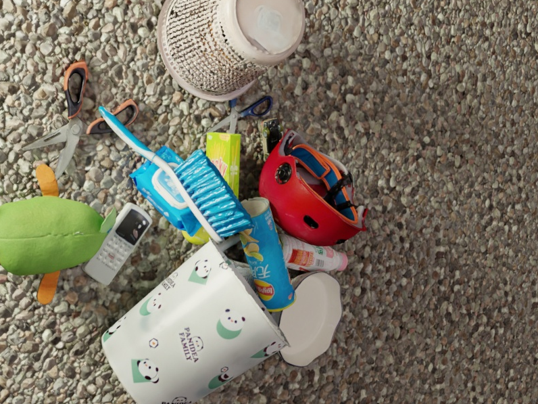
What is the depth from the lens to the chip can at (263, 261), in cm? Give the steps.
Edge pixels: (248, 198), (281, 311)
Physical span across the line of sight ≈ 21.5 cm
Span in pixels = √((281 − 248)² + (311 − 198)²) = 118 px
Focal length ≈ 620 px
Depth = focal length × physical span ÷ span in pixels = 620 × 21.5 ÷ 118 = 113.0 cm
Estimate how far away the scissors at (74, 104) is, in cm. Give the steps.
Edge pixels: (87, 67), (22, 150)
Physical span across the line of sight ≈ 17.7 cm
Span in pixels = √((87 − 22)² + (150 − 67)²) = 105 px
Depth = focal length × physical span ÷ span in pixels = 620 × 17.7 ÷ 105 = 104.5 cm
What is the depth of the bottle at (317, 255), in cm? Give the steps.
Edge pixels: (281, 245), (347, 264)
Physical span across the line of sight ≈ 14.4 cm
Span in pixels = √((347 − 281)² + (264 − 245)²) = 69 px
Depth = focal length × physical span ÷ span in pixels = 620 × 14.4 ÷ 69 = 129.4 cm
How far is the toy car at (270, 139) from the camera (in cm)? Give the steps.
Edge pixels: (263, 120), (267, 157)
Physical span across the line of sight ≈ 7.3 cm
Span in pixels = √((267 − 263)² + (157 − 120)²) = 37 px
Depth = focal length × physical span ÷ span in pixels = 620 × 7.3 ÷ 37 = 122.3 cm
